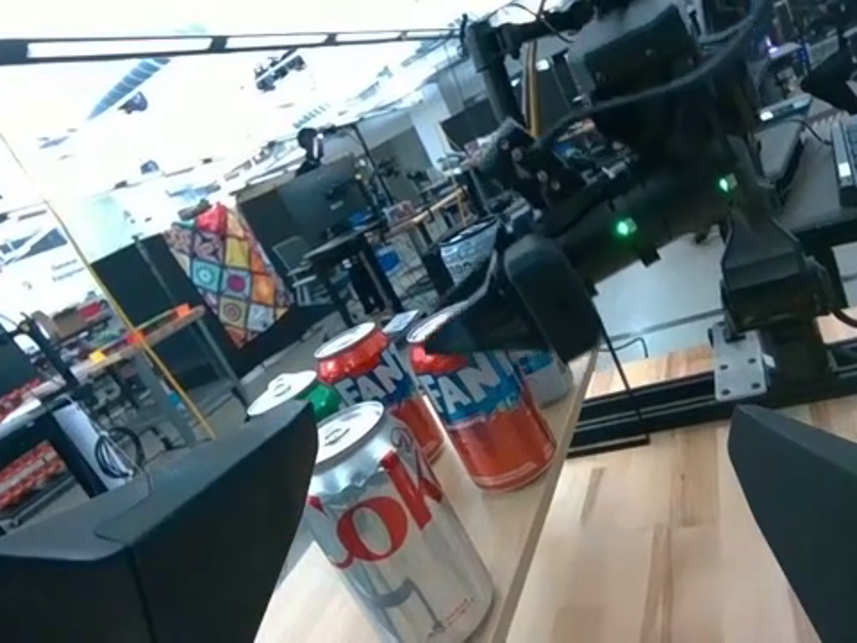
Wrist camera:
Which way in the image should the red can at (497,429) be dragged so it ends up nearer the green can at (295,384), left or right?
Left.
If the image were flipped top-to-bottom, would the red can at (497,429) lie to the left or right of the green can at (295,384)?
Right.
